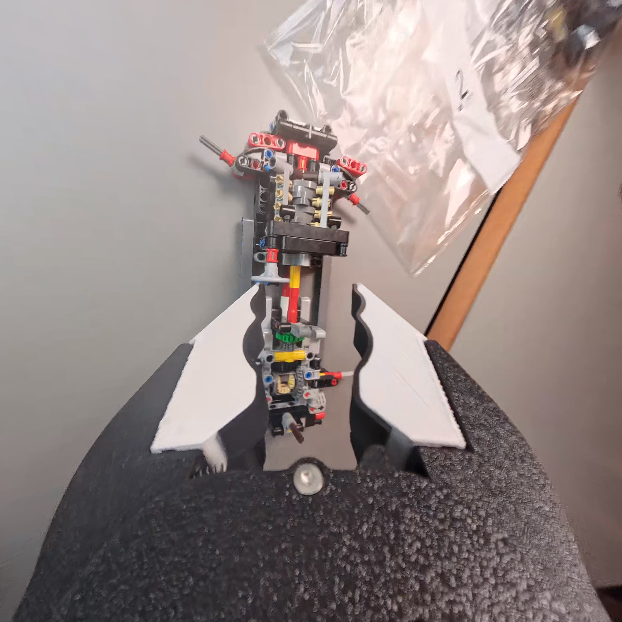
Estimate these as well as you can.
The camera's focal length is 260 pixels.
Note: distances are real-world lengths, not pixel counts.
Distance from the spot at pixel (70, 357) to the spot at pixel (46, 204)? No need to be exact. 4 inches
Distance of the spot at pixel (89, 166) relative to the spot at pixel (449, 86)? No need to be exact. 11 inches
the spot at pixel (449, 86) vs the spot at pixel (187, 124), which is further away the spot at pixel (449, 86)
quick q: the spot at pixel (516, 394) farther from cam than the spot at pixel (46, 204)? Write 1 for yes and 0 for no. 1
From this vantage point, how far off is the spot at pixel (89, 166)? No need to be exact. 6 inches
